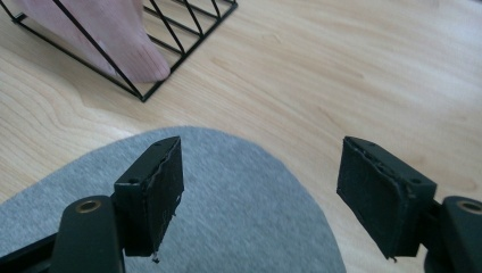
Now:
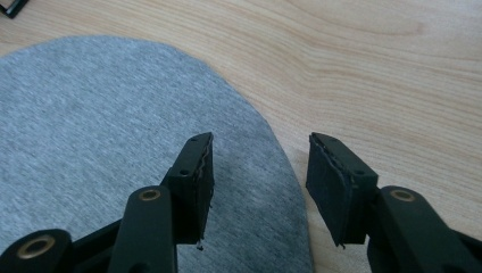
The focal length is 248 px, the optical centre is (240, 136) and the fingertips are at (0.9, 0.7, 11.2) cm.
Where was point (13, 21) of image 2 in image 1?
[144, 104]
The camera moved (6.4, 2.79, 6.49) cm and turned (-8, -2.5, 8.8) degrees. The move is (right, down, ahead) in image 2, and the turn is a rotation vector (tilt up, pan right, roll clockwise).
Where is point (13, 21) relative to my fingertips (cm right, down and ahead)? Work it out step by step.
In image 1: (144, 104)
Lens distortion: small
Corrected for the turn = (144, 104) rotated by (8, 2.5, -8.8) degrees = (148, 83)
Parallax in x = 148 − 13 = 135 px
Pixels from centre = 148 − 240 = -92 px
Depth = (focal length × move right − pixels from centre × move ahead) / parallax = (248 × 6.4 − (-92) × 6.49) / 135 = (1587.2 − (-597.08)) / 135 = 2184.28 / 135 = 16.2 cm
Right of the camera = (x − centre x) × depth / focal length = (13 − 240) × 16.2 / 248 = -14.8 cm
Down from the camera = (y − centre y) × depth / focal length = (21 − 136) × 16.2 / 248 = -7.5 cm
From the fingertips = (right, down, depth) − fingertips = (-14.8, -7.5, 16.2) − (0.9, 0.7, 11.2) = (-15.7, -8.2, 5.0) cm
Between the fingers? no
